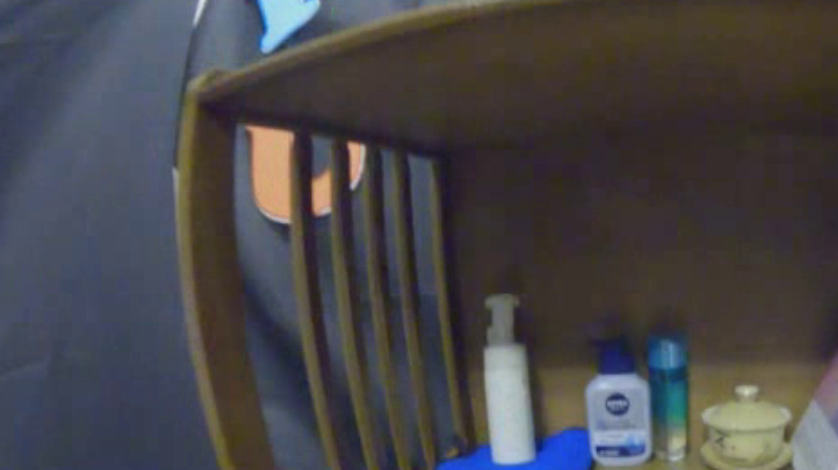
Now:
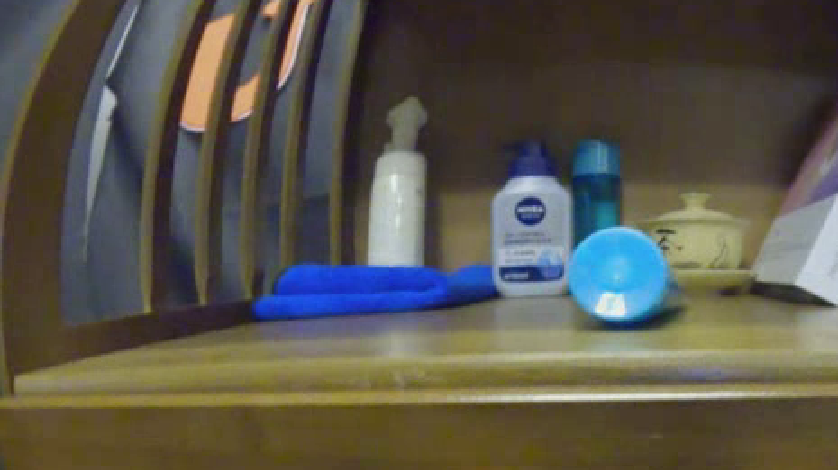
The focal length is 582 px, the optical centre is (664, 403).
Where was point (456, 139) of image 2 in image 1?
[545, 319]
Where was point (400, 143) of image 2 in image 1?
[501, 332]
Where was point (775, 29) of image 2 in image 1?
[822, 202]
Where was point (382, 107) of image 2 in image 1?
[476, 281]
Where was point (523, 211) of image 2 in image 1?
[611, 404]
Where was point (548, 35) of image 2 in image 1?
[615, 215]
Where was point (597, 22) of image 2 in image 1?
[658, 201]
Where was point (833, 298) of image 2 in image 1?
out of view
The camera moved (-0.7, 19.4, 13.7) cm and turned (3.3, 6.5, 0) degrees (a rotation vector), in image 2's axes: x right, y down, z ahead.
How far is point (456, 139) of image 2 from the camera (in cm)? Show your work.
In image 1: (545, 319)
Lens distortion: too large to triangulate
Depth: about 42.6 cm
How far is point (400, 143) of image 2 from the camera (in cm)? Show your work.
In image 1: (501, 332)
Lens distortion: too large to triangulate
Depth: about 39.5 cm
